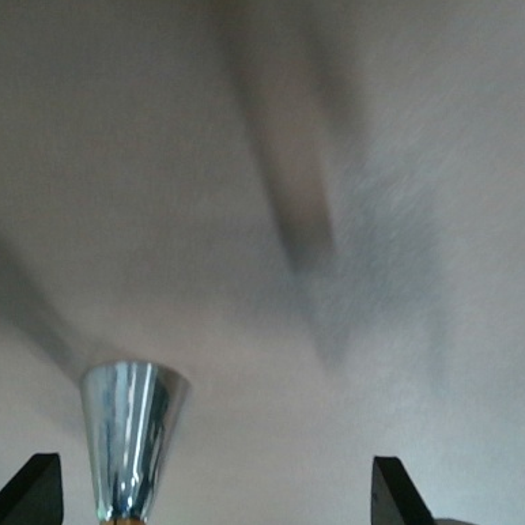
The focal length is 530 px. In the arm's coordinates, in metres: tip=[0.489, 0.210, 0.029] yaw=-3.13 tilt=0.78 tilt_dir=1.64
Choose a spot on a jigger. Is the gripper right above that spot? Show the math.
Jigger: at (132, 397)
Where the gripper would land: (214, 373)
Offset right in the image: about -0.029 m
Offset up in the image: about -0.002 m
Image right, in the arm's axes = (cos(yaw), sin(yaw)) = (cos(-3.13), sin(-3.13)) = (-1.000, -0.012)
Image up, in the arm's axes = (-sin(yaw), cos(yaw)) = (0.012, -1.000)
Move = offset right * image right + offset up * image up = -0.029 * (-1.000, -0.012) + (-0.002) * (0.012, -1.000) = (0.029, 0.002) m
New position = tip + move = (0.489, 0.210) + (0.029, 0.002) = (0.518, 0.212) m
Distance to move = sqrt(0.029^2 + 0.002^2) = 0.029 m
Lined up (within 0.02 m)? 0.029 >= 0.02, so no
